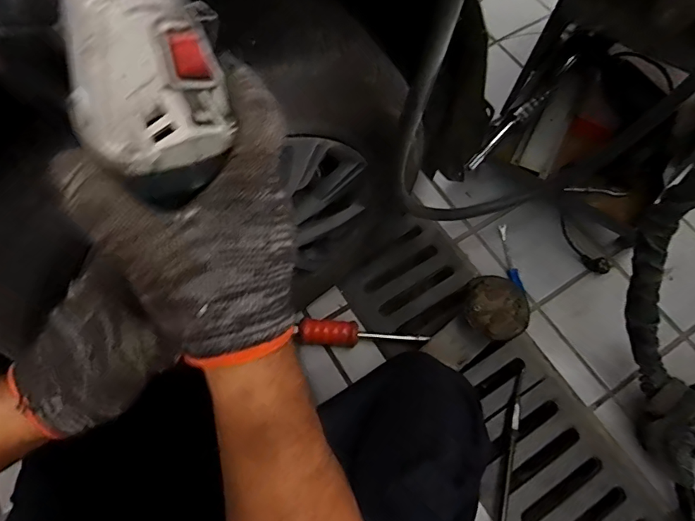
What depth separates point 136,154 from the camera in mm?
205

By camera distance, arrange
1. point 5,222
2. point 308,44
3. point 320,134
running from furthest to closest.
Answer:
point 320,134, point 308,44, point 5,222

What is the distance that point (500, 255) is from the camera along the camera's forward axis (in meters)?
0.993

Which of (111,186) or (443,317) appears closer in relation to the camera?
(111,186)

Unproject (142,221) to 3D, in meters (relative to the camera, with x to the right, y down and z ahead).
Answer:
(-0.095, -0.018, 0.214)

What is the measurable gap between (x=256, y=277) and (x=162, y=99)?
0.095 meters

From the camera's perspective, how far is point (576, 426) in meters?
0.868

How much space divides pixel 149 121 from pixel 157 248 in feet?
0.191

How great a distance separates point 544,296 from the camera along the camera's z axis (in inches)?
37.95

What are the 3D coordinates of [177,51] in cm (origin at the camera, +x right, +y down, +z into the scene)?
(-7.6, -9.4, 20.7)

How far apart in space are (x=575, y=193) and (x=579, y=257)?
0.134 m

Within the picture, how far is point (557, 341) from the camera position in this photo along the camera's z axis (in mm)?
925

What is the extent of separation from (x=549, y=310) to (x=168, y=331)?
0.882 m

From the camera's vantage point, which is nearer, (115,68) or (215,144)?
(115,68)

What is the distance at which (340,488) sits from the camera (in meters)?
0.295

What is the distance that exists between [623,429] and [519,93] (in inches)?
26.96

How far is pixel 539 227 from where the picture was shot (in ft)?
3.219

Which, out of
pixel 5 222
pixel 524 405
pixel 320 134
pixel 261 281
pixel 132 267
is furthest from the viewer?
pixel 524 405

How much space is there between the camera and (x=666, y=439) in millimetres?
789

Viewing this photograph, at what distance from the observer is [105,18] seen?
0.191 meters

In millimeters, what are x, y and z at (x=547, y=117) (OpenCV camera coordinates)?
(423, -302, 973)

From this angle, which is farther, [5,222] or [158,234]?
[5,222]

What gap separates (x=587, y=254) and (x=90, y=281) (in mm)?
980
